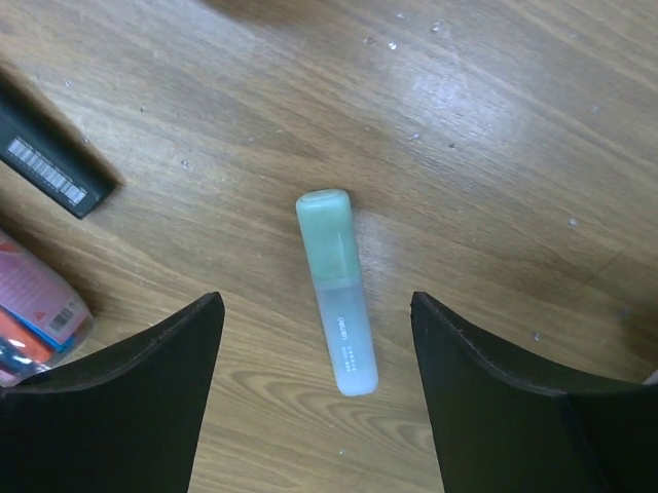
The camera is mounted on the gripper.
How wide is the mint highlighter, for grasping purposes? 0.9 in
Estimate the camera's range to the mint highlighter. 6.8 in
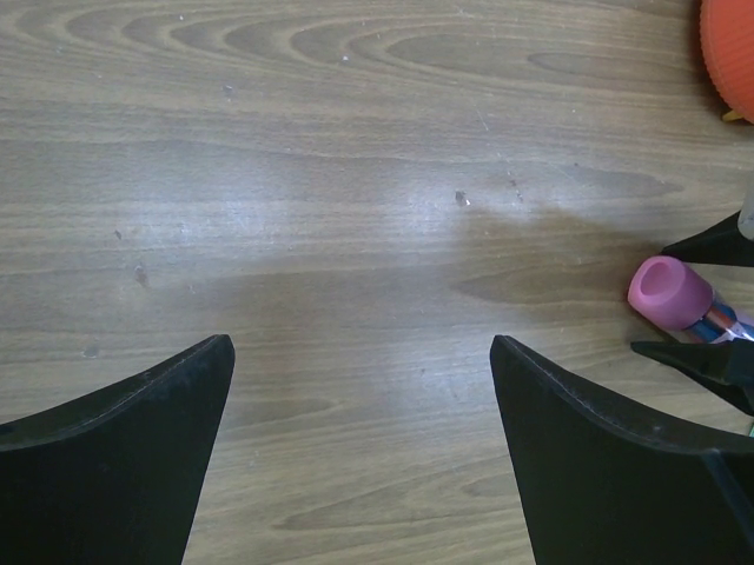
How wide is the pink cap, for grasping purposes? 1.9 in
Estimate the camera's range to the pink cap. 11.6 in
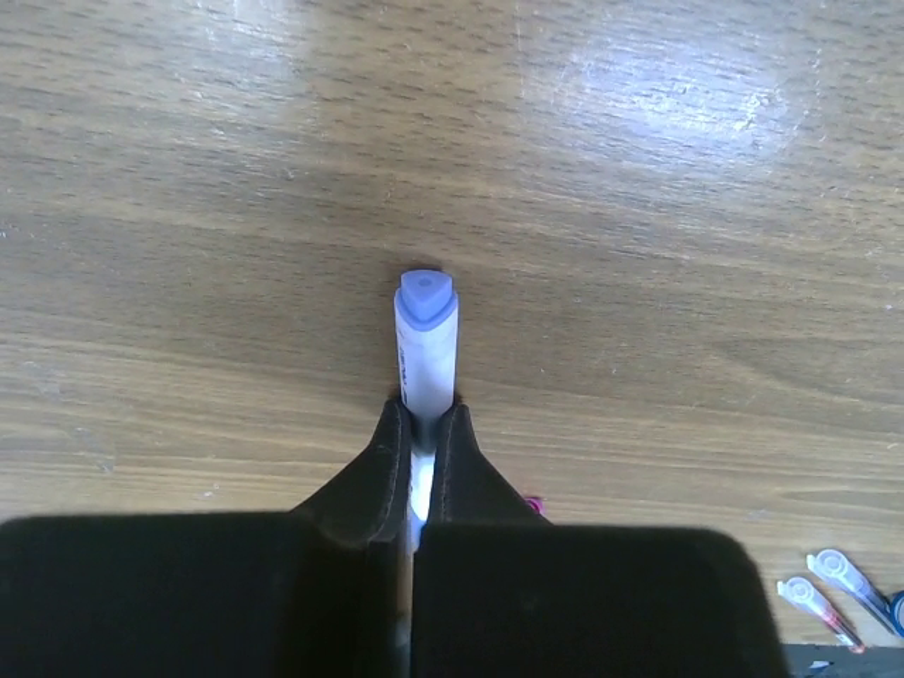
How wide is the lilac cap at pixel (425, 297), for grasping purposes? 0.5 in
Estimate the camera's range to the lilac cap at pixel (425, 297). 4.4 in
